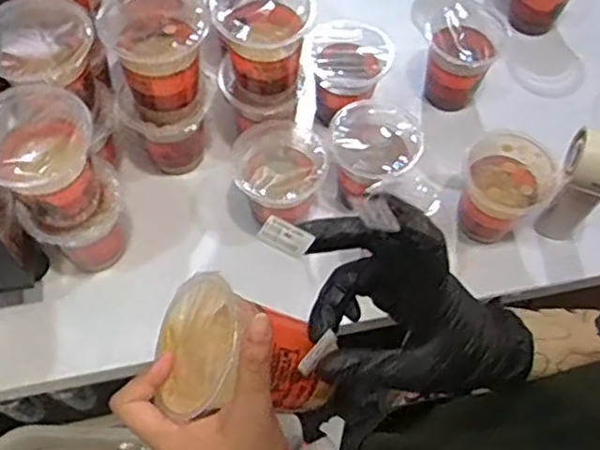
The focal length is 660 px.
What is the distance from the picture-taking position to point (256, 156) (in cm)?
63.1

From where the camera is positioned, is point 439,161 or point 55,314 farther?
point 439,161

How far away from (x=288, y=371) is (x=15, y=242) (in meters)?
0.29

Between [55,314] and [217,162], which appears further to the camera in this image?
[217,162]

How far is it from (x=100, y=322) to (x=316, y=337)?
1.049 feet

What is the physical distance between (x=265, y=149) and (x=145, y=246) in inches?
6.60

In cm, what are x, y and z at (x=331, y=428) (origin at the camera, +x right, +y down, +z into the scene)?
(2.2, 14.2, 45.8)

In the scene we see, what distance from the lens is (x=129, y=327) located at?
0.65 metres

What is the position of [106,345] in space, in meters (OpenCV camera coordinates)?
(-0.187, 0.116, 0.644)

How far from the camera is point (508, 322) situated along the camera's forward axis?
1.372 feet

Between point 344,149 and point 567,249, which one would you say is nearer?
point 344,149

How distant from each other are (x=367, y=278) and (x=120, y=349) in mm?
321

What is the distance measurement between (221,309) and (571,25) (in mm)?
667

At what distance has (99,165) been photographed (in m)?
0.60

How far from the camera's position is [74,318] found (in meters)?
0.65

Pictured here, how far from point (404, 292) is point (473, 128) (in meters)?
0.41

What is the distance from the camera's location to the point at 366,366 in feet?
1.26

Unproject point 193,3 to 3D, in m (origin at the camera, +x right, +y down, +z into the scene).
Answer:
(-0.094, -0.196, 0.587)

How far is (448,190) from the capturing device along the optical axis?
2.399ft

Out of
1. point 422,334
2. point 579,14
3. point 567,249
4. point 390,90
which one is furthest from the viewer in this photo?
point 579,14

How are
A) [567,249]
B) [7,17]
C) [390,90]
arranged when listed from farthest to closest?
[390,90], [567,249], [7,17]

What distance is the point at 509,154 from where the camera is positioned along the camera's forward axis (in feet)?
2.10

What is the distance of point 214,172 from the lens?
0.73m
